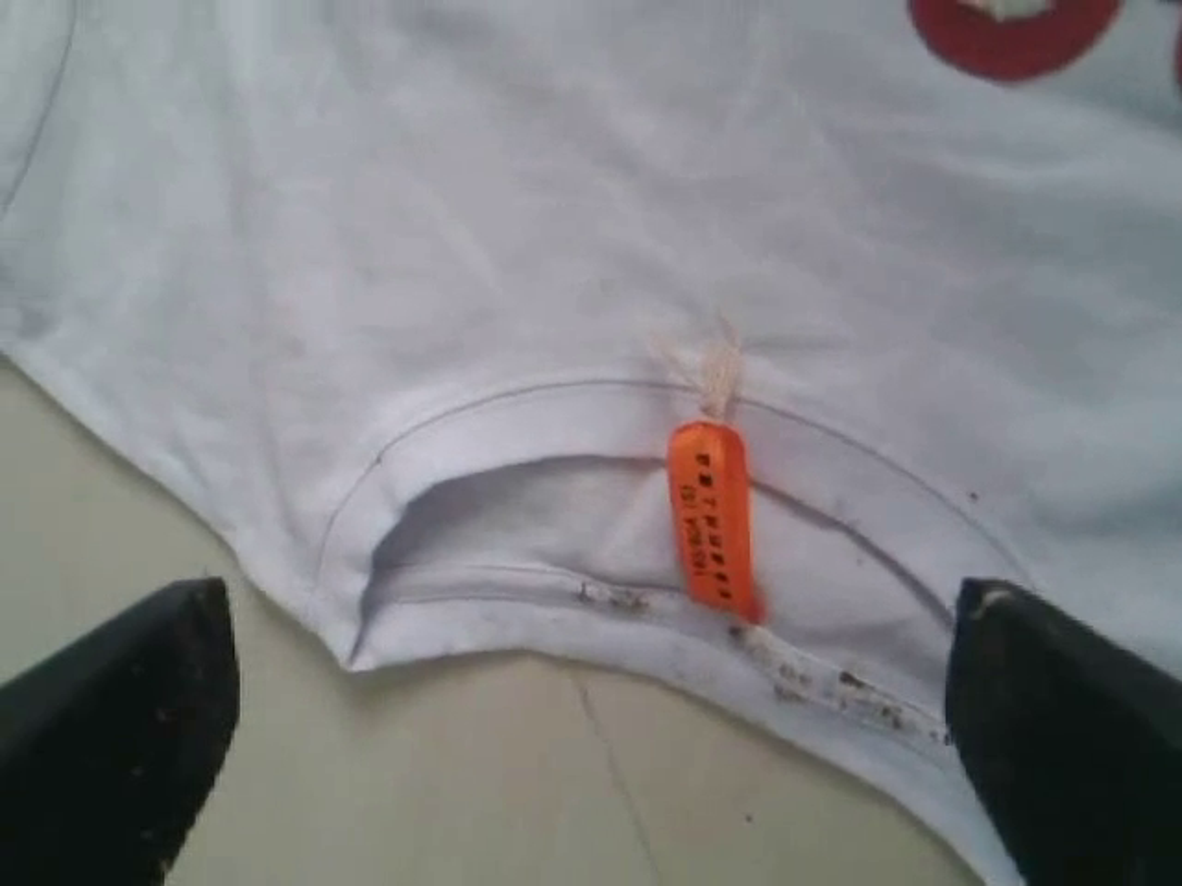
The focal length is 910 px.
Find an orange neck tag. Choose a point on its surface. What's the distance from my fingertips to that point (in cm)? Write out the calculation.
Where the fingertips would meet: pixel (599, 644), depth ≈ 12.0 cm
Orange neck tag: pixel (715, 519), depth ≈ 20.5 cm
Forward = object depth - fingertip depth = 20.5 - 12.0 = 8.5 cm
Right of the fingertips ≈ 2.7 cm
Down from the fingertips ≈ -0.5 cm
Distance = √(forward² + right² + down²) = √(8.5² + 2.7² + (-0.5)²) = 8.9 cm
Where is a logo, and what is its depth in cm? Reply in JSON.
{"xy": [1014, 28], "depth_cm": 18.0}
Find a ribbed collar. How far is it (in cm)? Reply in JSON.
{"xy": [556, 591], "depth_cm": 23.8}
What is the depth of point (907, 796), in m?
0.213
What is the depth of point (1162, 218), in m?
0.179
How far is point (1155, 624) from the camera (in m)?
0.192
